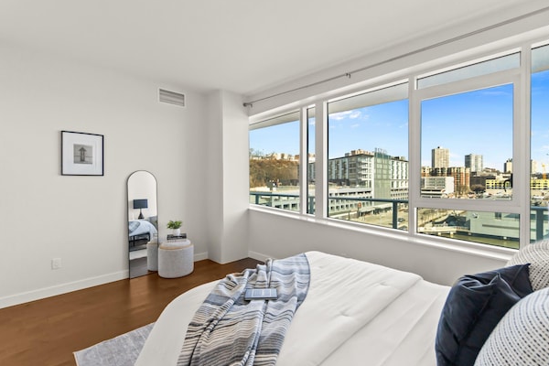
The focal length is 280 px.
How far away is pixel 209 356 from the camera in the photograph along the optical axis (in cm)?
122

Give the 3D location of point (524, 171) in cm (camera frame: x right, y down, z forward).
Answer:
(196, -9, 220)

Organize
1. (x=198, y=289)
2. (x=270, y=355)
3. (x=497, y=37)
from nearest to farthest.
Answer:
(x=270, y=355)
(x=198, y=289)
(x=497, y=37)

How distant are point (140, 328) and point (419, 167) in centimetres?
293

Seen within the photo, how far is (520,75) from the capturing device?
222 cm

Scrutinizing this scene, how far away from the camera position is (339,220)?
11.7 ft

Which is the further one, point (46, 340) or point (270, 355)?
point (46, 340)

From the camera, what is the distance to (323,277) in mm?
1954

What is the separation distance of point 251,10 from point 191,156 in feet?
8.24

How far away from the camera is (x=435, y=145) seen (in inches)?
106

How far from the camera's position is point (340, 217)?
3635mm

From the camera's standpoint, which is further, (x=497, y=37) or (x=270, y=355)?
(x=497, y=37)

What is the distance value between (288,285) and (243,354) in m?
0.68

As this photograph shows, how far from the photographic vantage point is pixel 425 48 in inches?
99.9

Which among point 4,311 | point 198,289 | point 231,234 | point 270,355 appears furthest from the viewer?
point 231,234

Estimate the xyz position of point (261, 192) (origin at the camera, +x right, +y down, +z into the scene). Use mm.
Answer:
(-215, 159, 4663)

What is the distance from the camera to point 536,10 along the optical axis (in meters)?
2.00

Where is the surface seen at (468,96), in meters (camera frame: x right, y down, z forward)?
(1.73, -0.77, 2.50)

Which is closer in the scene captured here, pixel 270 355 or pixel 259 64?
pixel 270 355

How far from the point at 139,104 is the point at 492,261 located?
414 cm

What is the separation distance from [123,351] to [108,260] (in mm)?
1759

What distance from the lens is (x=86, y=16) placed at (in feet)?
7.66

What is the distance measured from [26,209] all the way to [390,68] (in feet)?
13.1
